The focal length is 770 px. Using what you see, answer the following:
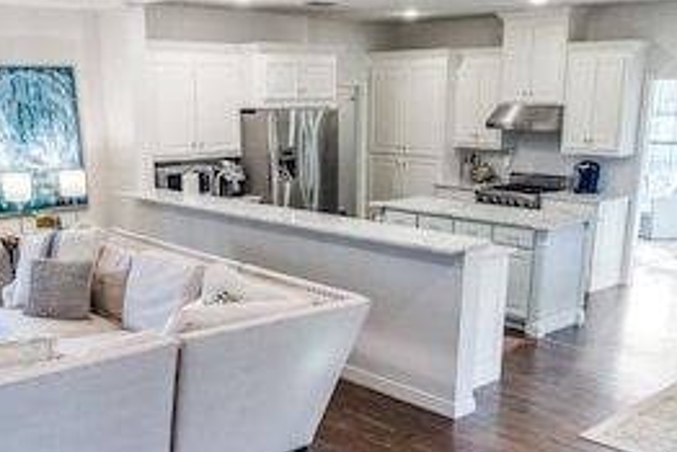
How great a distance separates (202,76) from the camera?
741cm

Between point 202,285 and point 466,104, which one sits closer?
point 202,285

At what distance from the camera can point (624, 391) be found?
496 cm

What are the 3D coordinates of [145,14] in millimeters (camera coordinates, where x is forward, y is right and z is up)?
(7057, -1695, 1800)

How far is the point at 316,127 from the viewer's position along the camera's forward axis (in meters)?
7.97

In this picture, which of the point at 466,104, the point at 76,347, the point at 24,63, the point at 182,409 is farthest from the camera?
the point at 466,104

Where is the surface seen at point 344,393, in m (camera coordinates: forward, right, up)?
(4.88, 0.04, -1.09)

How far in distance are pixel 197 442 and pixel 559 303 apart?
12.6 ft

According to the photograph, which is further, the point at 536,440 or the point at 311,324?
the point at 536,440

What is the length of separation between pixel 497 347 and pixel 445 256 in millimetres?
1061

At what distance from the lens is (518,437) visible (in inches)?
167

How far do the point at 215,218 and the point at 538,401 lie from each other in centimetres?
284

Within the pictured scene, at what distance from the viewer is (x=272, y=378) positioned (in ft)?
11.4

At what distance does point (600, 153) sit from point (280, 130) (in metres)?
3.04

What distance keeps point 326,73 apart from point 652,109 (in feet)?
10.3

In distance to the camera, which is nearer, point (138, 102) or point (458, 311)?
point (458, 311)

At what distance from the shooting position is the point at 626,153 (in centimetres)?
753

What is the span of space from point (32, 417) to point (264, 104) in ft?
17.3

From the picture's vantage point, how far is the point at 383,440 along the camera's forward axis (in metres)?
4.19

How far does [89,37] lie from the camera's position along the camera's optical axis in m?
6.97

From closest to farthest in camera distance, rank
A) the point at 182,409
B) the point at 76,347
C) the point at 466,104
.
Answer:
the point at 182,409
the point at 76,347
the point at 466,104

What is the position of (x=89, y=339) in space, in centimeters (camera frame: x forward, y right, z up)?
(440, -145, -67)

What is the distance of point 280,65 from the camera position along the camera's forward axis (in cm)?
775
